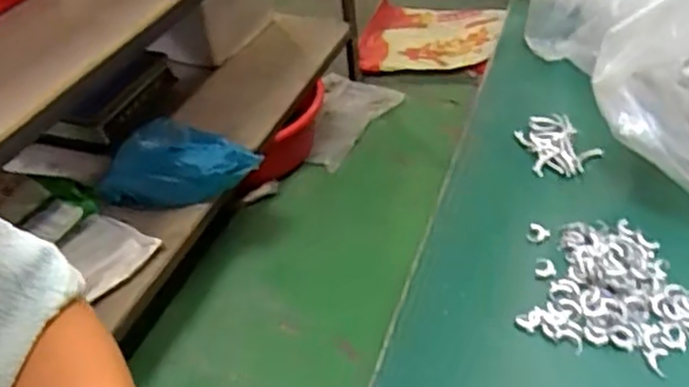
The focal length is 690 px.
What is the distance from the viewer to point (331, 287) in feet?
4.341

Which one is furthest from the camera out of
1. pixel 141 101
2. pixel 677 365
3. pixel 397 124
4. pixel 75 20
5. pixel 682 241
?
pixel 397 124

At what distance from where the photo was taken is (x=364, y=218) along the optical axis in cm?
149.4

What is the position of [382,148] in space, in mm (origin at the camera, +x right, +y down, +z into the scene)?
(94, -112, 1698)

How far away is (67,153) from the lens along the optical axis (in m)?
1.436

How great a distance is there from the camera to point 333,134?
5.690 ft

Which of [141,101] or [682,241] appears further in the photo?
[141,101]

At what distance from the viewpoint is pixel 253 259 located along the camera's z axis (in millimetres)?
1466

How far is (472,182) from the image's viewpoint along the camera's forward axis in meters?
0.483

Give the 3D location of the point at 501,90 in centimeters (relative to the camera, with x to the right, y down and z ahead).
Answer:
(12.8, -8.4, 55.9)

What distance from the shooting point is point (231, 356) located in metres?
1.247

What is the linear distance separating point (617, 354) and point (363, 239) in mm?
1081

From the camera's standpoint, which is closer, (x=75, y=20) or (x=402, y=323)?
(x=402, y=323)

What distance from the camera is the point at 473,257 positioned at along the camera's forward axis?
0.426 meters

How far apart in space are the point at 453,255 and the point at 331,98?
4.759ft

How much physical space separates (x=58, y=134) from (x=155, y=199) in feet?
1.014

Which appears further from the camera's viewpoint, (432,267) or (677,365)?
(432,267)

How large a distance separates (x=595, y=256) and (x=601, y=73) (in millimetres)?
109

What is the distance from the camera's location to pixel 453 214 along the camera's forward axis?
1.530 ft

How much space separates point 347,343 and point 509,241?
2.722ft

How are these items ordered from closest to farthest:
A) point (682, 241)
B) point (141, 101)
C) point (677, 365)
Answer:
point (677, 365)
point (682, 241)
point (141, 101)

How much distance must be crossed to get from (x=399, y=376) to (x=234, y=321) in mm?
964

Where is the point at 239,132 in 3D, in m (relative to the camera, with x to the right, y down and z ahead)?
(-0.237, -0.137, 1.550)
